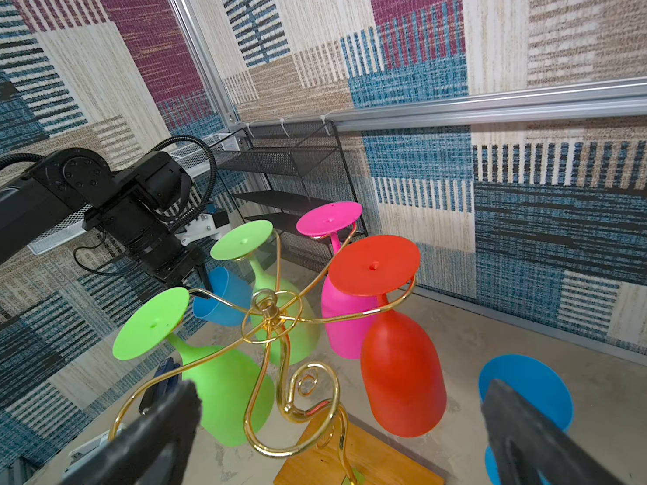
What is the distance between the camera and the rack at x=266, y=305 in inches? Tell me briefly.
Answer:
I'd estimate 10.4 in.
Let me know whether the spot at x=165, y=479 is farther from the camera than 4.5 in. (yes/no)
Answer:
no
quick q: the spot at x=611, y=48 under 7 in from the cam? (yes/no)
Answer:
no
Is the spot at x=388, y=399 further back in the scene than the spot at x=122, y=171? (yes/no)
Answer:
no
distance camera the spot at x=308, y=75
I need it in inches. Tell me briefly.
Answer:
I'd say 23.1 in.
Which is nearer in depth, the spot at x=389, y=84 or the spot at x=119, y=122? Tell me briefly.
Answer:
The spot at x=389, y=84, by the look of it.
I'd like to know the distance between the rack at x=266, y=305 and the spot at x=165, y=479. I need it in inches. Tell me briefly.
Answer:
Estimated: 7.0 in.
